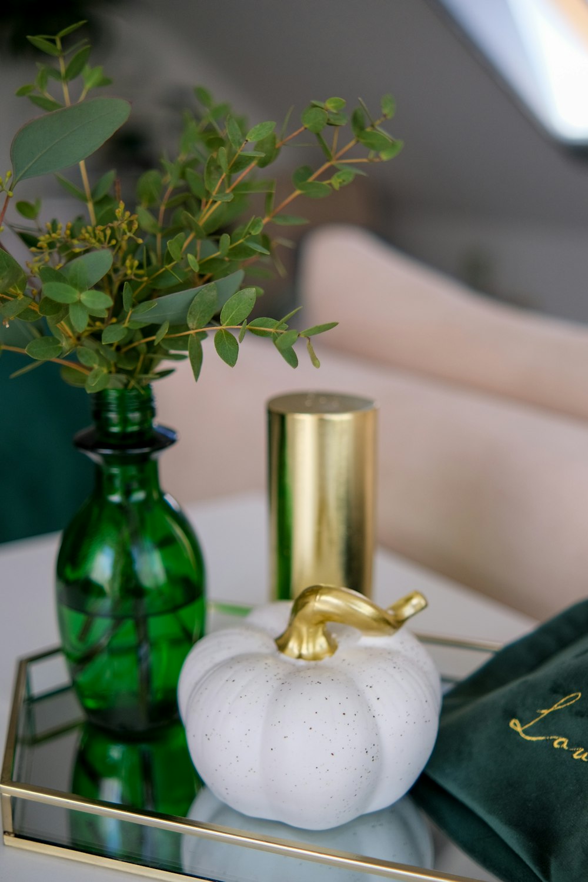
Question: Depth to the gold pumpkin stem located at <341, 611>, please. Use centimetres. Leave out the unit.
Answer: 60.3

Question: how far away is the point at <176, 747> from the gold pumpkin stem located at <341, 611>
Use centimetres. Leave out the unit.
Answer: 14.4

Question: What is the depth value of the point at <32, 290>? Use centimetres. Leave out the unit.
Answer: 58.3

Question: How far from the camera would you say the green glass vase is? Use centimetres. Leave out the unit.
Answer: 66.8

